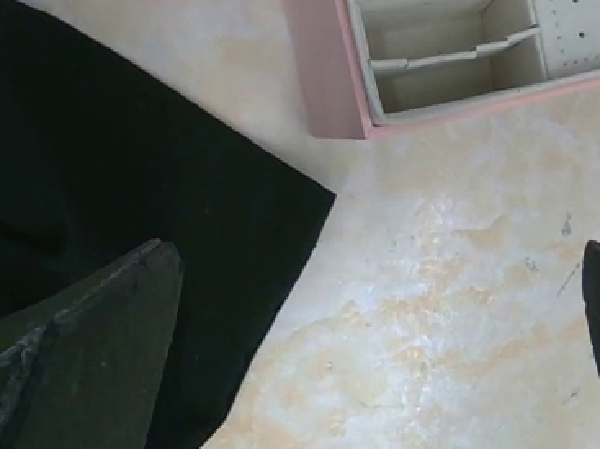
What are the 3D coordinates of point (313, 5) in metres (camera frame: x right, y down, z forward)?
(0.005, -0.075, 0.239)

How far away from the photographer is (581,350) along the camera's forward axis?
1.082 feet

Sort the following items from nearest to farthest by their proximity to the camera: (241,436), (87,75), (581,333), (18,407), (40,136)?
(18,407) → (40,136) → (87,75) → (241,436) → (581,333)

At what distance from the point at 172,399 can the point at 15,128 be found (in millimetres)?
115

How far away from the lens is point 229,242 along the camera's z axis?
28.3 cm

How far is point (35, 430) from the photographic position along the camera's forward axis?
0.094m

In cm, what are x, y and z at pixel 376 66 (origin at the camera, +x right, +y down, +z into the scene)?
(2.4, -4.9, 21.4)

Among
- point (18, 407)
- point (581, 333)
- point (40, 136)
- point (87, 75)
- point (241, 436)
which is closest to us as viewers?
point (18, 407)

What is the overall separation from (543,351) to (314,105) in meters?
0.160

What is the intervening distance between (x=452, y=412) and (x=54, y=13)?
0.235 meters

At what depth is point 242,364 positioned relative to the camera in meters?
0.286

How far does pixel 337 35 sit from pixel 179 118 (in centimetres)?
8.7

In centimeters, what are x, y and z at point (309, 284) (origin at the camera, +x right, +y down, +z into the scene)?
(0.5, 2.5, 30.1)

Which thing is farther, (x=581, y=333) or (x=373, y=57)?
(x=581, y=333)

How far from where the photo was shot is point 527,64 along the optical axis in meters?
0.233

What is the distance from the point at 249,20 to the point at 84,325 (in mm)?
200

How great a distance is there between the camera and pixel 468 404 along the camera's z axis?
0.321 metres

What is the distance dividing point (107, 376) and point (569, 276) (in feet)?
0.854

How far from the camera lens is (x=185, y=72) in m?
0.280

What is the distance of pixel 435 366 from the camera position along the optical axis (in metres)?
0.316

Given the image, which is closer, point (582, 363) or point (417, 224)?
point (417, 224)

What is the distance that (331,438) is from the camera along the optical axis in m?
0.311

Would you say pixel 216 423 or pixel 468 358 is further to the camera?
pixel 468 358
